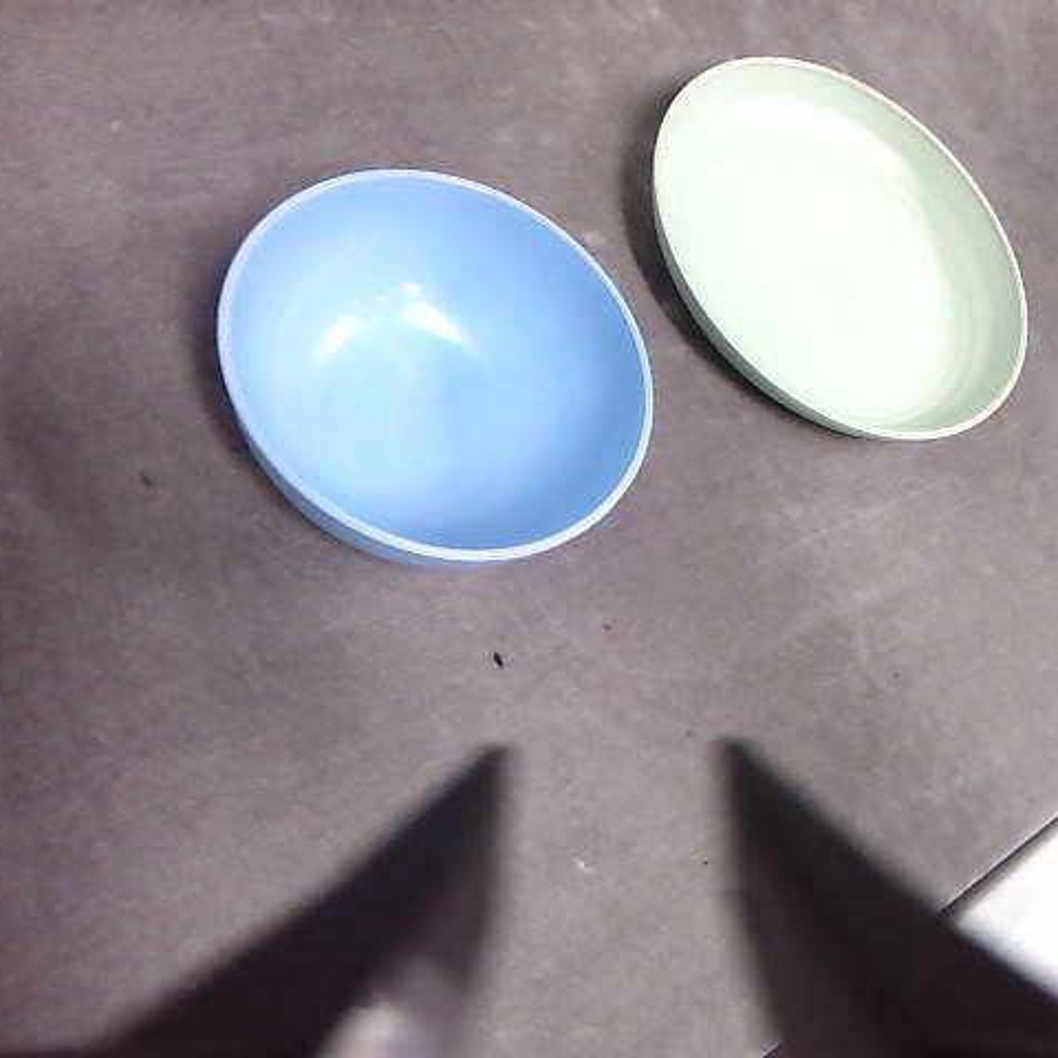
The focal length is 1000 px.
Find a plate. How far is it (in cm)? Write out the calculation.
Pixel: (838, 243)
Opposite edges: (671, 103), (1002, 404)
Size in the image = √((1002 − 671)² + (404 − 103)²) = 447 px
Physical size ≈ 20.1 cm
Distance from the camera = focal length × physical size / size in the image = 1000 × 20.1 / 447 = 45.0 cm
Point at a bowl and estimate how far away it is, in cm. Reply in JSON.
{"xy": [437, 362], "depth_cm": 35.7}
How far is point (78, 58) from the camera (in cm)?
35.6
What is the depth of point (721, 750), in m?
0.362
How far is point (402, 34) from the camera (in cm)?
42.3
